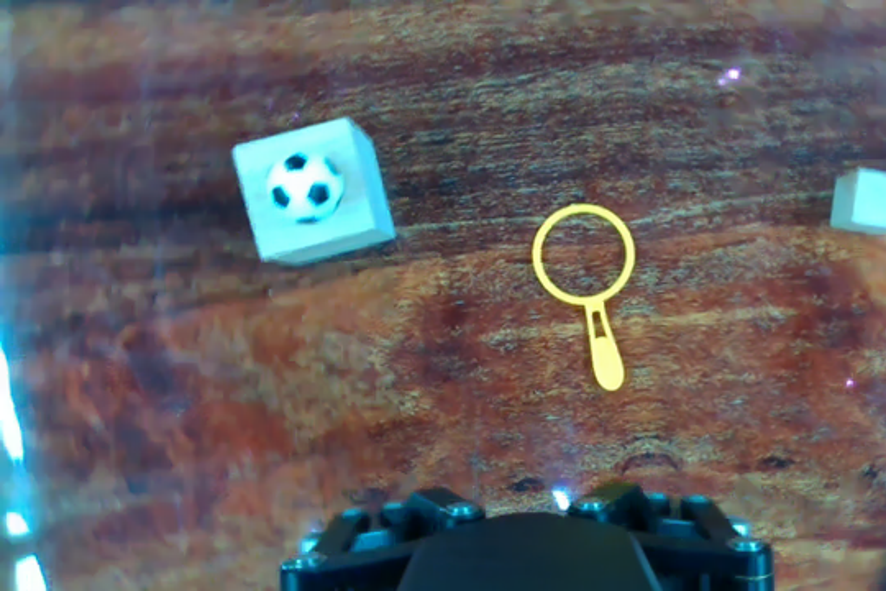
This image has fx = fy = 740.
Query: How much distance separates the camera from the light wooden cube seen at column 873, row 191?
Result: 411 millimeters or so.
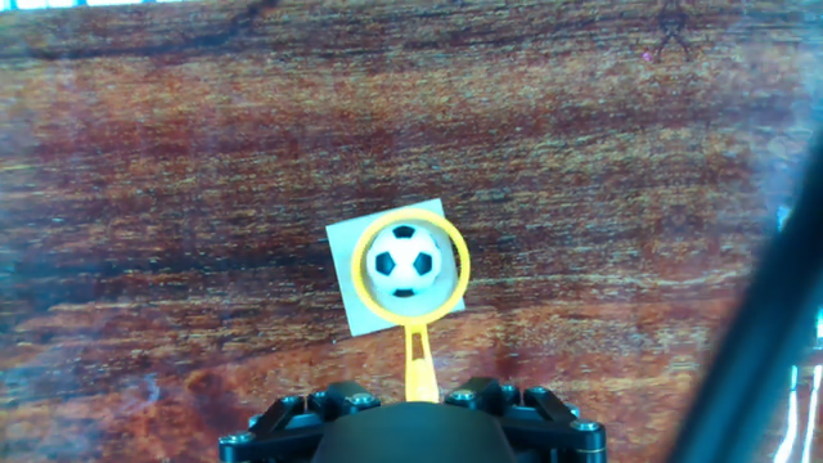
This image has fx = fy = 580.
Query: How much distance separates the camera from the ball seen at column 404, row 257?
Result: 261 millimeters or so.
